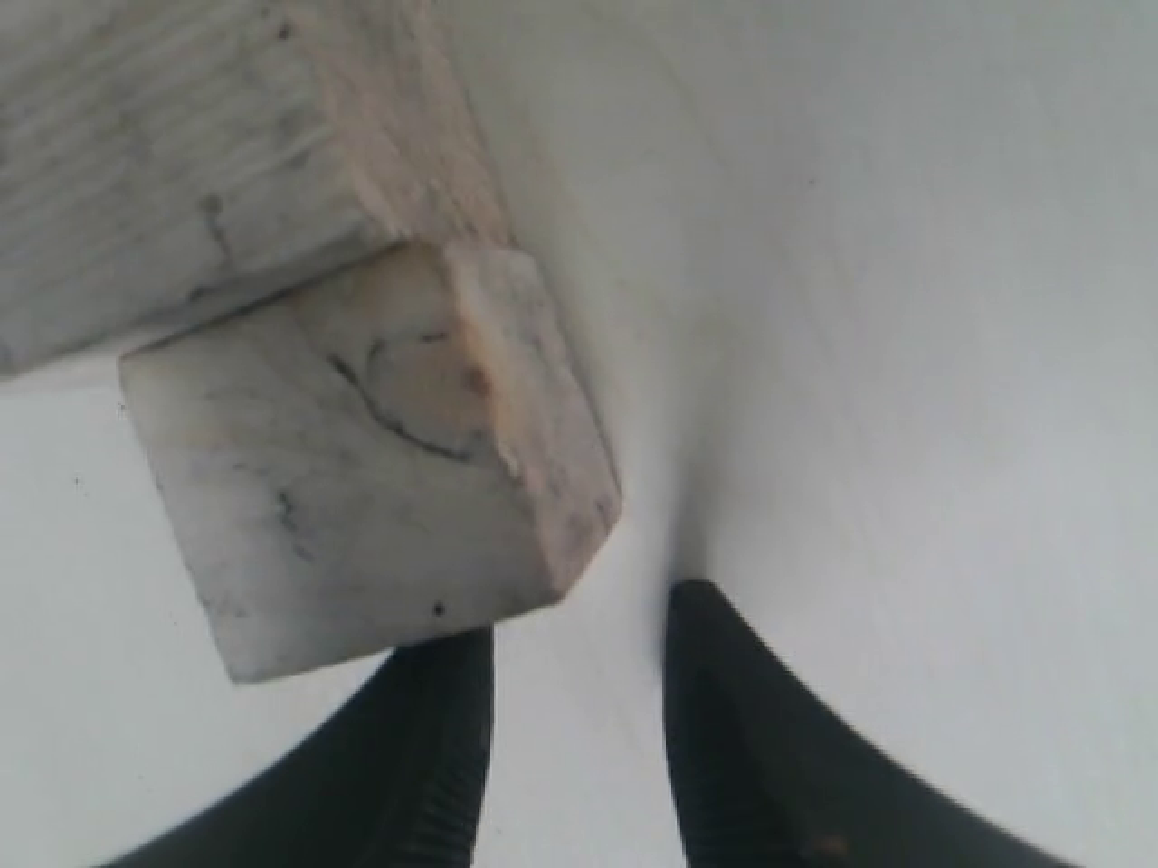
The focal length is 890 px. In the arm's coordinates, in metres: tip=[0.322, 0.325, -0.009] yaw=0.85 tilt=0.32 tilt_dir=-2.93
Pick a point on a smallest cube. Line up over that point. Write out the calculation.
Smallest cube: at (371, 490)
Going straight down, the gripper lands at: (587, 608)
Error right in the picture ≈ -0.012 m
Error up in the picture ≈ 0.028 m
Picture right, in the arm's axes = (cos(yaw), sin(yaw)) = (cos(0.85), sin(0.85)) = (0.660, 0.751)
Picture up, in the arm's axes = (-sin(yaw), cos(yaw)) = (-0.751, 0.660)
Move = error right × picture right + error up × picture up = -0.012 × (0.660, 0.751) + 0.028 × (-0.751, 0.660) = (-0.029, 0.009) m
Goal = tip + move = (0.322, 0.325) + (-0.029, 0.009) = (0.293, 0.334) m
Length of the move = √((-0.029)² + 0.009²) = 0.030 m
Lined up to begin with (within 0.02 m)? 0.030 ≥ 0.02, so no
